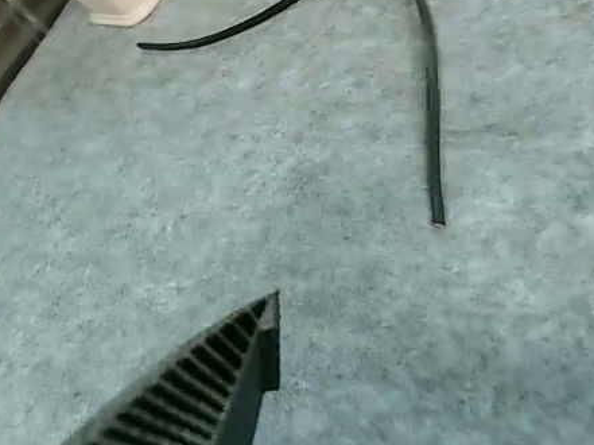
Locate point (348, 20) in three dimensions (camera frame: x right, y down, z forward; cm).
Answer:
(2.3, -9.2, 27.7)

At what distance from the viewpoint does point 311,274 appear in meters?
0.218

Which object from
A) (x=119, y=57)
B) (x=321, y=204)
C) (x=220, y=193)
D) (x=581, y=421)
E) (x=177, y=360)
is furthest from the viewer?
(x=119, y=57)

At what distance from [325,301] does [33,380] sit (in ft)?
0.456

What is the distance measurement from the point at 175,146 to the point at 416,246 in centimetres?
14.3

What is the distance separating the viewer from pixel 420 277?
196mm

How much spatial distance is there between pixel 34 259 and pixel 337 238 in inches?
6.67

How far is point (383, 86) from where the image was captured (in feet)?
0.805

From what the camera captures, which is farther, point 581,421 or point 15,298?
point 15,298

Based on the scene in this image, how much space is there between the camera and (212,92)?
0.302 m

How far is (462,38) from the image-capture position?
0.237 metres

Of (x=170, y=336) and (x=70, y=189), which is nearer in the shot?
(x=170, y=336)

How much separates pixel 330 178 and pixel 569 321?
0.102 metres

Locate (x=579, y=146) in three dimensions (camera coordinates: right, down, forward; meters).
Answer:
(0.089, -0.024, 0.190)

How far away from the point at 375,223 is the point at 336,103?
6.5 cm

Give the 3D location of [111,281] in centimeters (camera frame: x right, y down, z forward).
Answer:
(-8.2, 2.6, 27.0)

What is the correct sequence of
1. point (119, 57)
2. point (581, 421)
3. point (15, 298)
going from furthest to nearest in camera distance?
point (119, 57) → point (15, 298) → point (581, 421)

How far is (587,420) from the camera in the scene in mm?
153

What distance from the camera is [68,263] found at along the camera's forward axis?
0.291 meters

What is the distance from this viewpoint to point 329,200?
231 mm

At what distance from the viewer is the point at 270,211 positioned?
0.243 metres

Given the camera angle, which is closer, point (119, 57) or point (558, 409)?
point (558, 409)
